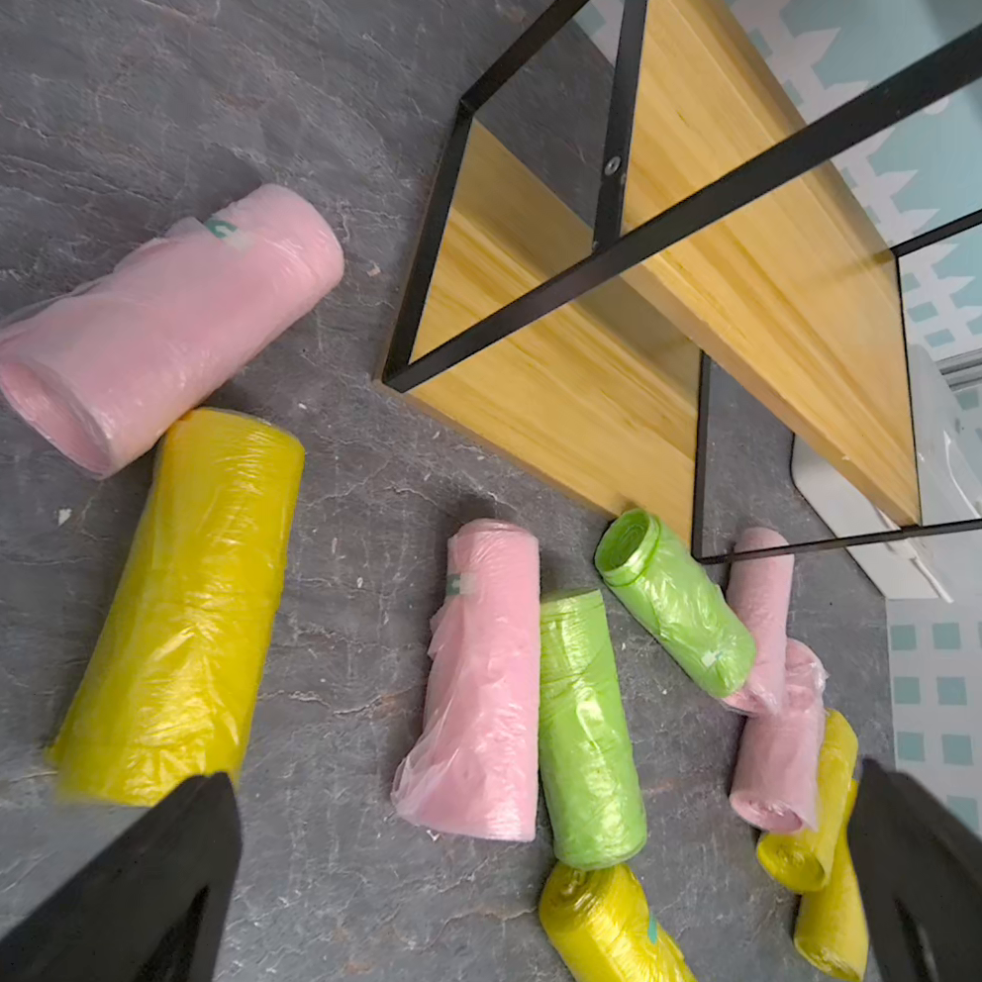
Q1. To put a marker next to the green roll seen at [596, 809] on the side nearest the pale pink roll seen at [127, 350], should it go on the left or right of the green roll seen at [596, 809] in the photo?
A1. left

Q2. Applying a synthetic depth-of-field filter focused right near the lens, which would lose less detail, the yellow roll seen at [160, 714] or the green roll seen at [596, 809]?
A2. the yellow roll

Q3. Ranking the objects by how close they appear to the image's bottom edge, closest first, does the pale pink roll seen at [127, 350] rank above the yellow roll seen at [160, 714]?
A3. no

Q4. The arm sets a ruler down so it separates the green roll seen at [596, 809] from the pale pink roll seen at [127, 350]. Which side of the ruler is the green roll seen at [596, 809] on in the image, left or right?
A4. right

